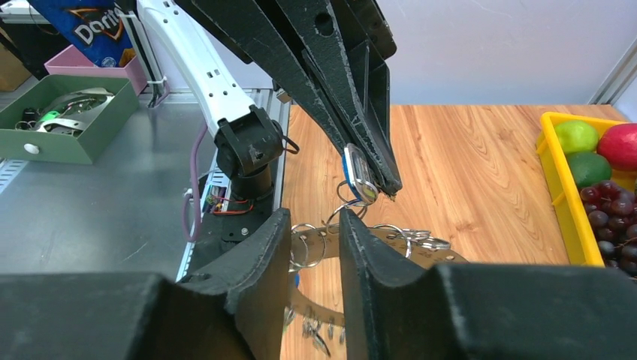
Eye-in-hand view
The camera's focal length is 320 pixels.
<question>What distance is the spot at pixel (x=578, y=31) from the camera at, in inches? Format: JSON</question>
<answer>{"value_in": 25.2}</answer>
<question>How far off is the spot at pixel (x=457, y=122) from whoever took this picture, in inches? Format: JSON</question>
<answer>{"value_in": 26.2}</answer>
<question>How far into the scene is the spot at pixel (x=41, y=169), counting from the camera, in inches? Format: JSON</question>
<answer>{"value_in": 22.5}</answer>
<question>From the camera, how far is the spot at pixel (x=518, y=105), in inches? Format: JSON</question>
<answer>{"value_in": 27.8}</answer>
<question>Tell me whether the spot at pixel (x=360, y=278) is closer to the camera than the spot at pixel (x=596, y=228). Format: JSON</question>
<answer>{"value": true}</answer>
